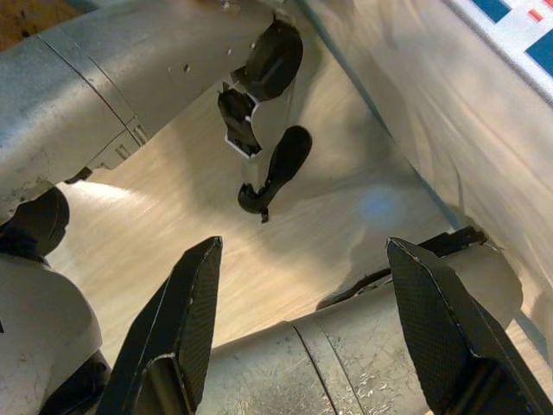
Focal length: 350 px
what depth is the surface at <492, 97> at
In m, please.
Roughly 0.195 meters
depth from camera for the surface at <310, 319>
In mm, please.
Roughly 191 millimeters
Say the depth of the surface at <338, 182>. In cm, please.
Roughly 63.4 centimeters
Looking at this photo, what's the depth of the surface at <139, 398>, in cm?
Roughly 6.2 centimeters
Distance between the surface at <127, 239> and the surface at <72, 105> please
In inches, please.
Roughly 23.1 inches
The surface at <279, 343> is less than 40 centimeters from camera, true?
Yes
